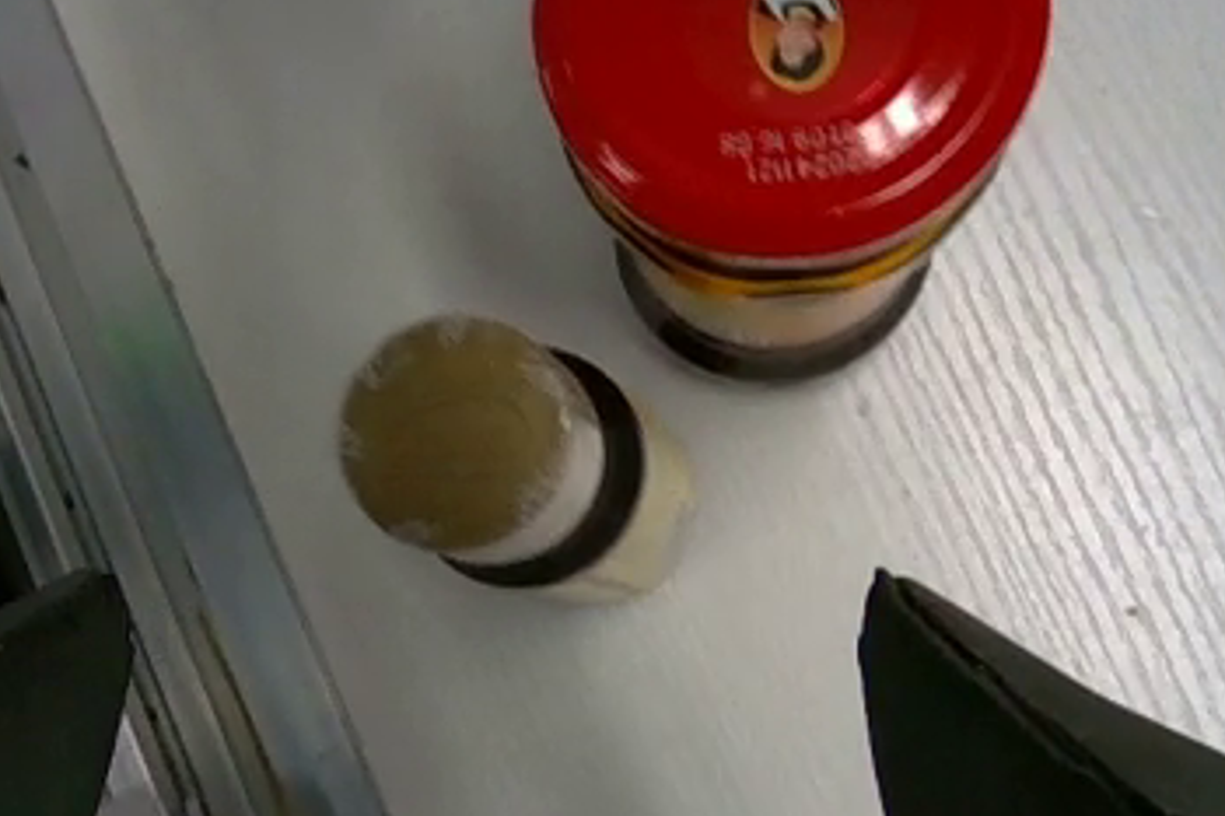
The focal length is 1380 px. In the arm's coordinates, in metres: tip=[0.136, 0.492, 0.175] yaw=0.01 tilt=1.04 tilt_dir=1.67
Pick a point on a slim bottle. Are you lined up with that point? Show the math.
Slim bottle: pixel (498, 460)
Where the gripper would land if lowered straight down: (627, 631)
Error right in the picture: about 0.000 m
Error up in the picture: about 0.017 m
Picture right, in the arm's axes = (cos(yaw), sin(yaw)) = (cos(0.01), sin(0.01)) = (1.000, 0.010)
Picture up, in the arm's axes = (-sin(yaw), cos(yaw)) = (-0.010, 1.000)
Move = error right * picture right + error up * picture up = 0.000 * (1.000, 0.010) + 0.017 * (-0.010, 1.000) = (0.000, 0.017) m
New position = tip + move = (0.136, 0.492) + (0.000, 0.017) = (0.136, 0.509) m
Distance to move = sqrt(0.000^2 + 0.017^2) = 0.017 m
Lined up (within 0.02 m)? 0.017 < 0.02, so yes
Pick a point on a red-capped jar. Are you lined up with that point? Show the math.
Red-capped jar: pixel (792, 5)
Where the gripper would land if lowered straight down: (627, 631)
Error right in the picture: about 0.035 m
Error up in the picture: about 0.076 m
Picture right, in the arm's axes = (cos(yaw), sin(yaw)) = (cos(0.01), sin(0.01)) = (1.000, 0.010)
Picture up, in the arm's axes = (-sin(yaw), cos(yaw)) = (-0.010, 1.000)
Move = error right * picture right + error up * picture up = 0.035 * (1.000, 0.010) + 0.076 * (-0.010, 1.000) = (0.034, 0.076) m
New position = tip + move = (0.136, 0.492) + (0.034, 0.076) = (0.170, 0.568) m
Distance to move = sqrt(0.034^2 + 0.076^2) = 0.083 m
Lined up (within 0.02 m)? 0.083 >= 0.02, so no
